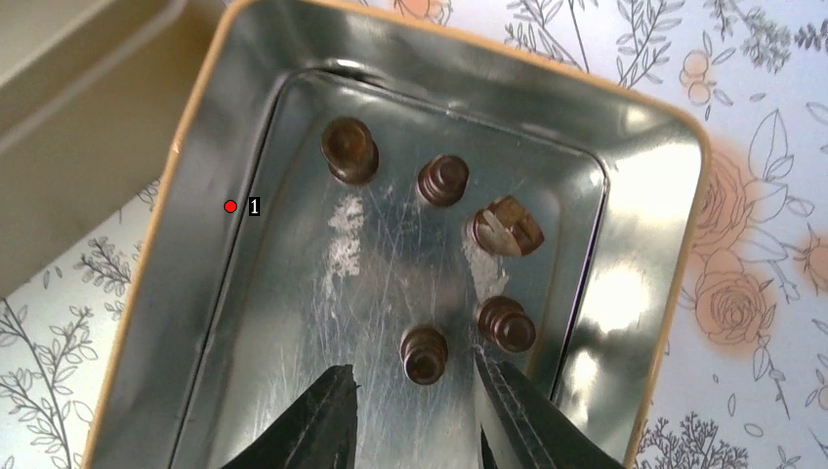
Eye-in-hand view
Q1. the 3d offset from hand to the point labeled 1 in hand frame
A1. To get to the point labeled 1: 6.0 cm to the left, 2.6 cm up and 4.7 cm forward.

